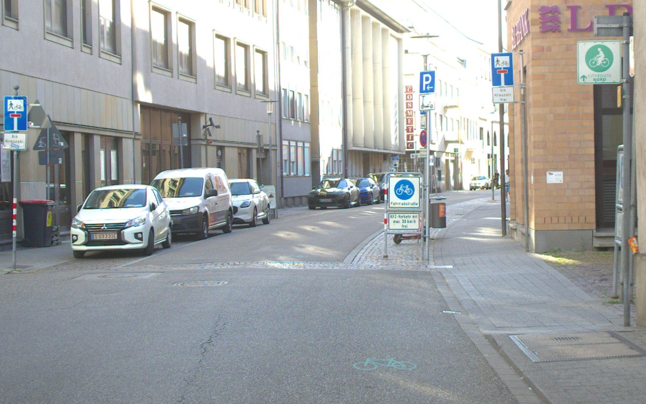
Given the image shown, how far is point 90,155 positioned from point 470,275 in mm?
16121

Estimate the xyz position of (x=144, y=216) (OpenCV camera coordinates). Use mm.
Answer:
(-3681, 293, 26257)

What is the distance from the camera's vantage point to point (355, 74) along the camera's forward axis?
74.9m

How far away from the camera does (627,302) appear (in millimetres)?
15221

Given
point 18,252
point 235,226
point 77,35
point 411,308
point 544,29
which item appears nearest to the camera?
point 411,308

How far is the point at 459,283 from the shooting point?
60.7 feet

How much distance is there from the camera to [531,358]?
34.7 feet

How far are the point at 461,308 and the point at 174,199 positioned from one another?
14829 mm

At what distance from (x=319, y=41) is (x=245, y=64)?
14394 millimetres

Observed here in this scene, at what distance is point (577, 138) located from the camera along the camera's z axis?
77.4 ft

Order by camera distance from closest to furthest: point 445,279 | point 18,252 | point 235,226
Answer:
1. point 445,279
2. point 18,252
3. point 235,226

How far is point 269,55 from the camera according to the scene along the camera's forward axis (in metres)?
55.9

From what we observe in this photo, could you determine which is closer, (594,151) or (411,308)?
(411,308)

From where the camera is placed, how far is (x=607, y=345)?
11.0 m

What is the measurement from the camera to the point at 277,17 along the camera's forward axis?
187ft

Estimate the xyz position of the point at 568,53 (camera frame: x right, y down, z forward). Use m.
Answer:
(4.53, -2.70, 23.56)

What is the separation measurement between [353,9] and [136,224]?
50309mm

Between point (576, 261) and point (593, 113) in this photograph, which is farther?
point (593, 113)

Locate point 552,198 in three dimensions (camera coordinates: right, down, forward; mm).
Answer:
(4239, -73, 23654)

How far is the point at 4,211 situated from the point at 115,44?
1004 centimetres

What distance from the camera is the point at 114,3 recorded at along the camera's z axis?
36.4 m

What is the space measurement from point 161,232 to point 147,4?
14593 millimetres
